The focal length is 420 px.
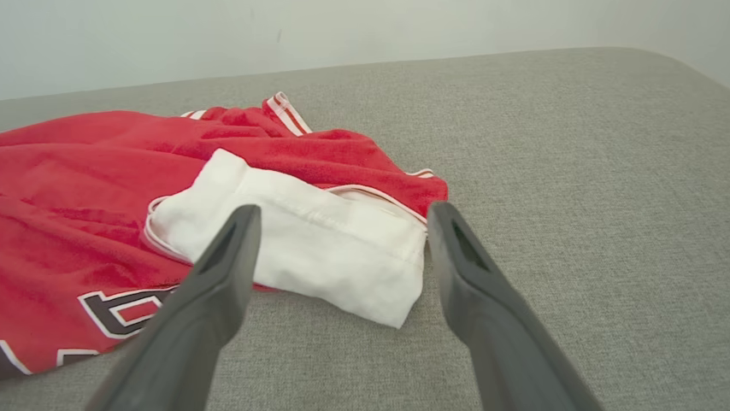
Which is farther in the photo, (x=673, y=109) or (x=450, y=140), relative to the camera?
(x=673, y=109)

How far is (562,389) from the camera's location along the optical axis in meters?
0.062

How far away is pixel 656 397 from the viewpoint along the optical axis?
17.0cm

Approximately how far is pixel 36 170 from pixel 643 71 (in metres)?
0.516

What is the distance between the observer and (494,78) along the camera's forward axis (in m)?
0.401

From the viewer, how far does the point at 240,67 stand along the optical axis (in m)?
0.647

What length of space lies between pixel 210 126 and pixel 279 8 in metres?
0.396

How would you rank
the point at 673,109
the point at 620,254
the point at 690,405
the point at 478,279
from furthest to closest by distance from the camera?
1. the point at 673,109
2. the point at 620,254
3. the point at 690,405
4. the point at 478,279

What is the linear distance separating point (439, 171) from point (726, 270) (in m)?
0.162

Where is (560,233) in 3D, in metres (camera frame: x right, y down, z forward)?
(0.109, 0.016, 0.234)

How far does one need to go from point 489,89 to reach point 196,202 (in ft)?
0.930

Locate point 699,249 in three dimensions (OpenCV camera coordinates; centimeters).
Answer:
(17.8, 2.4, 22.0)

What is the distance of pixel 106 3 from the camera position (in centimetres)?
59.6

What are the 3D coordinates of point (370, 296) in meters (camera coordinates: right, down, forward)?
(0.002, 0.040, 0.183)

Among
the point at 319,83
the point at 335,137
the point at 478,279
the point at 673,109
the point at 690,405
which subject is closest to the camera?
the point at 478,279

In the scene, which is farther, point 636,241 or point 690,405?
point 636,241

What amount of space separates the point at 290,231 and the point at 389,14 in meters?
0.502

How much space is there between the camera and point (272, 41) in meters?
0.624

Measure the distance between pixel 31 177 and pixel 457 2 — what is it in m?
0.548

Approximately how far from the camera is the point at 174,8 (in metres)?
0.599

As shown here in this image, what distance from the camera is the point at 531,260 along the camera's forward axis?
0.730ft

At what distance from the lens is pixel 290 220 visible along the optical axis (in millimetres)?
192
